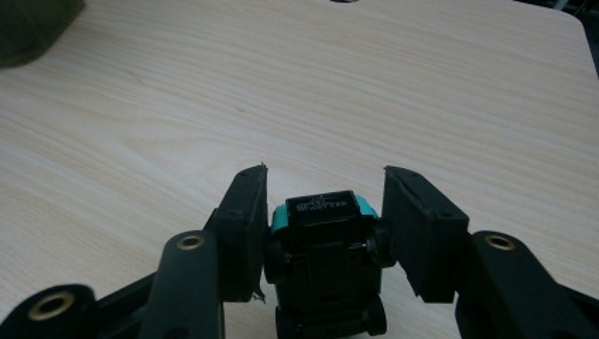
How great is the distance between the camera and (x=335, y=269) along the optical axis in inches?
3.31

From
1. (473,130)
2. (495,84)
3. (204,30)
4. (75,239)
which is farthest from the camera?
(204,30)

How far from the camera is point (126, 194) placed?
0.568 feet

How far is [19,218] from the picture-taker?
0.529 feet

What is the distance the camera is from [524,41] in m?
0.297

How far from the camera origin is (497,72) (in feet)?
0.862

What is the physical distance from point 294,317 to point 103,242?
120 millimetres

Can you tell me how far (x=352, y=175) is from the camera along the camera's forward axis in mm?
188

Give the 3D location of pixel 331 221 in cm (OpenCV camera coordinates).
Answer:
(0.9, 1.4, 8.3)

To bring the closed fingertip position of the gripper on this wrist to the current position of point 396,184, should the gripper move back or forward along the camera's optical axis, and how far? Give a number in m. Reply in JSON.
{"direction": "back", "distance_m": 0.025}

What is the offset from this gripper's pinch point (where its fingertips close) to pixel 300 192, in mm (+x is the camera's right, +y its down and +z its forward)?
(-8, 7, 67)

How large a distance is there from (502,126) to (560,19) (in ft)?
0.707

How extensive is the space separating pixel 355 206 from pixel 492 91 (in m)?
0.226

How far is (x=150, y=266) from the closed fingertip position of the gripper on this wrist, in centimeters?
9.9

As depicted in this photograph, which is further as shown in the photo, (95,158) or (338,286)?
(95,158)

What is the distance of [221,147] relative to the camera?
0.647 feet

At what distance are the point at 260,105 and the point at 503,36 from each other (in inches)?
10.20

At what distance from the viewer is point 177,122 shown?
0.209 metres

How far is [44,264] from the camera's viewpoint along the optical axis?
5.81 inches

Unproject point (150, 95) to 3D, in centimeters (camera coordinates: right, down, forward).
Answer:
(-10.9, -5.4, 22.4)

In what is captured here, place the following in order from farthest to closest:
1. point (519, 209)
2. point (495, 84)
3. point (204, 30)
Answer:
point (204, 30) → point (495, 84) → point (519, 209)

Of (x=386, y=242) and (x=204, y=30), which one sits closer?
(x=386, y=242)

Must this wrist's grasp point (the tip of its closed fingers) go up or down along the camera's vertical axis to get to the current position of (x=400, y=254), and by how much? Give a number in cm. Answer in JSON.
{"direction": "down", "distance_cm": 1.7}

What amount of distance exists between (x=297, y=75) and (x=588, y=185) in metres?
0.210

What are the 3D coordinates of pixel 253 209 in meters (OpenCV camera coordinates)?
(-0.011, 0.010, 0.075)

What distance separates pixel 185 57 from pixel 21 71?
0.396ft
